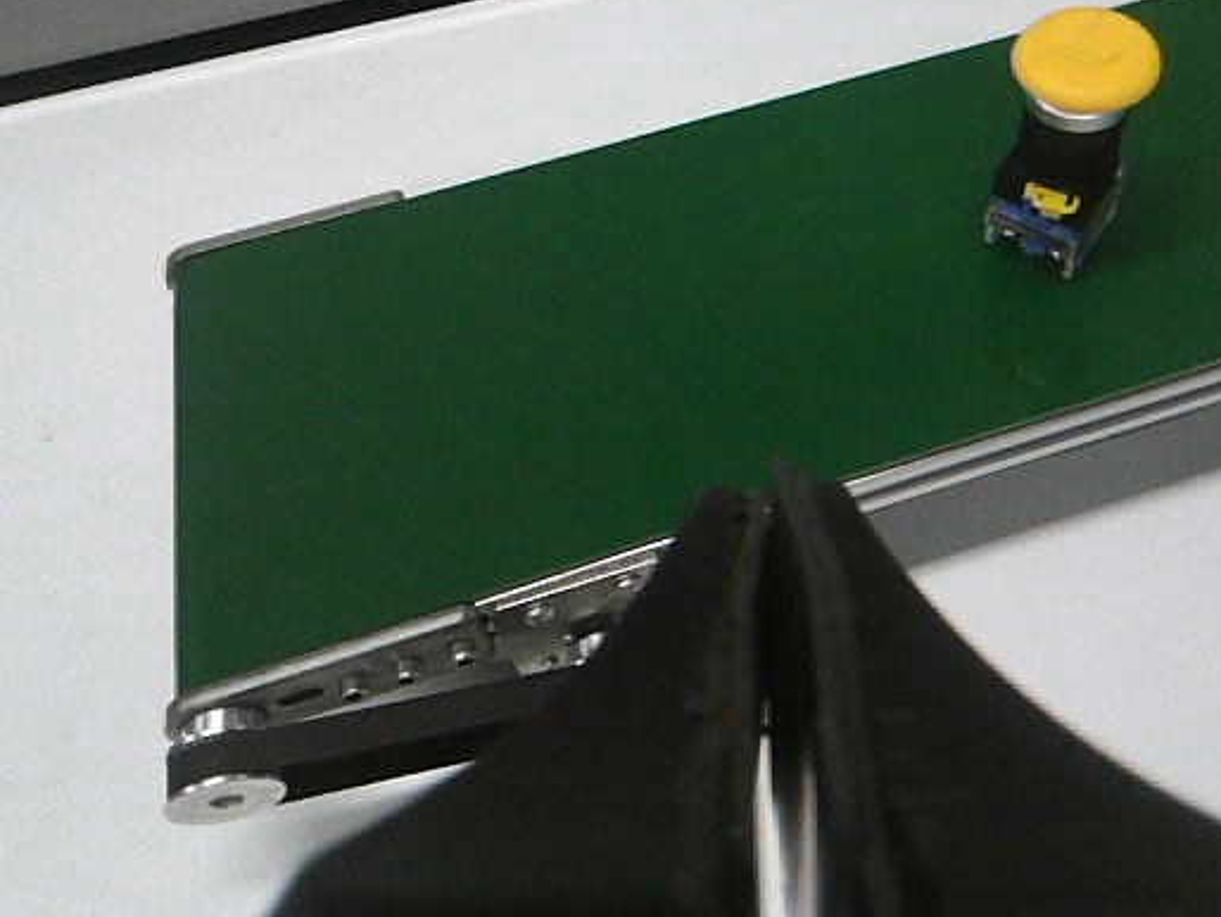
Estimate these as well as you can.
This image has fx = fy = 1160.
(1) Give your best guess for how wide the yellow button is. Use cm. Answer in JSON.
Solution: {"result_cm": 3.5}
